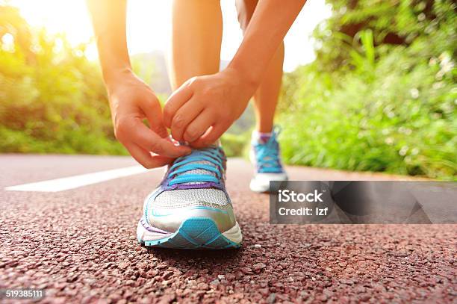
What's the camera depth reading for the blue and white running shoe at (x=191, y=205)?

Roughly 40.4 cm from the viewpoint.

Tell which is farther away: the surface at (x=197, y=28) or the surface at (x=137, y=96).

The surface at (x=197, y=28), by depth.

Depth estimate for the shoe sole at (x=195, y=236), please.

37.6 cm.

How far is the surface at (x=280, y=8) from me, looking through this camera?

It's roughly 42.8 cm from the lens.

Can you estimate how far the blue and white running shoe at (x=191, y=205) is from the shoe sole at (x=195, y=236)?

roughly 3.8 cm

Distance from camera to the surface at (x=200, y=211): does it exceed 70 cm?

no

